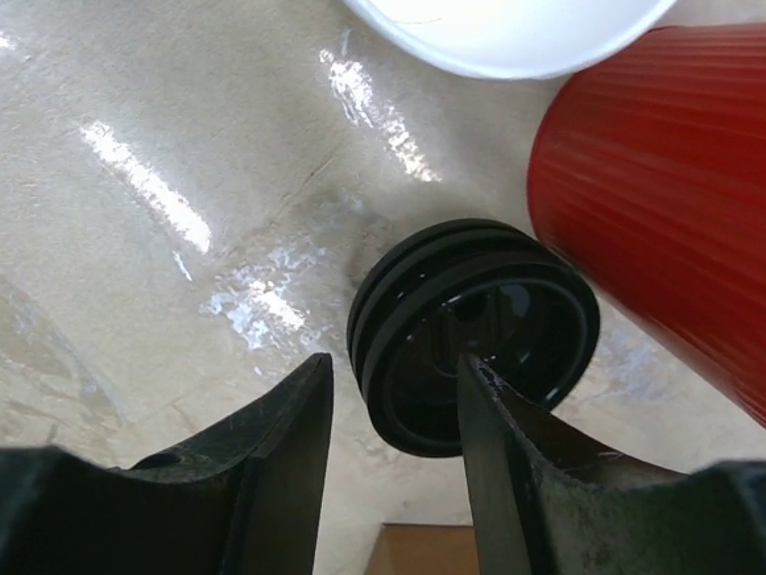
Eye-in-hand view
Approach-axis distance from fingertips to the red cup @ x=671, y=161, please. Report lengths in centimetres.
4.0 cm more.
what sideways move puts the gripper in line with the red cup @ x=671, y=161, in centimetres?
That's 7.7 cm right.
